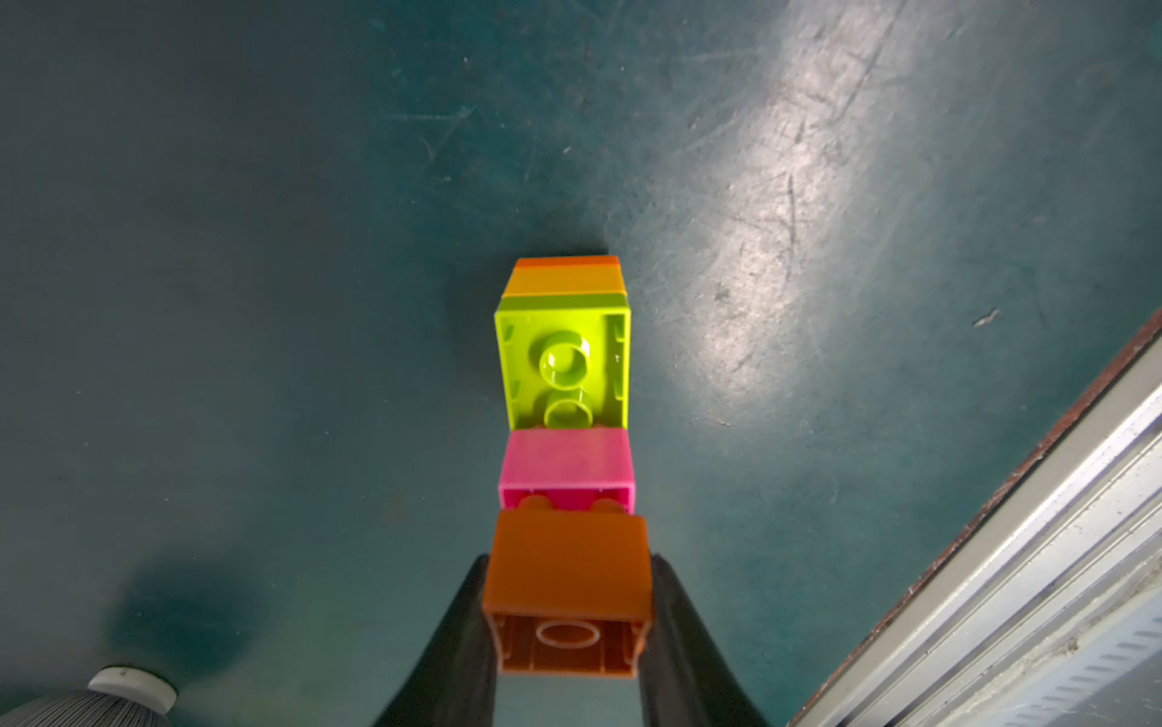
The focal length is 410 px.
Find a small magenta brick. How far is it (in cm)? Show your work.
Location: (571, 465)
Edges: (502, 465), (633, 470)
Size in the image = √((633 − 502)² + (470 − 465)²) = 131 px
True size ≈ 3.1 cm
Distance from the camera = focal length × true size / size in the image = 410 × 3.1 / 131 = 9.7 cm
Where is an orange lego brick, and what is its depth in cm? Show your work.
Location: (571, 581)
Edges: (484, 583), (651, 589)
Size in the image = √((651 − 484)² + (589 − 583)²) = 167 px
True size ≈ 3.2 cm
Distance from the camera = focal length × true size / size in the image = 410 × 3.2 / 167 = 7.9 cm
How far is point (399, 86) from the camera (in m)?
0.109
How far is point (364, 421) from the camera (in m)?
0.161
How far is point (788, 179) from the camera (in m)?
0.118
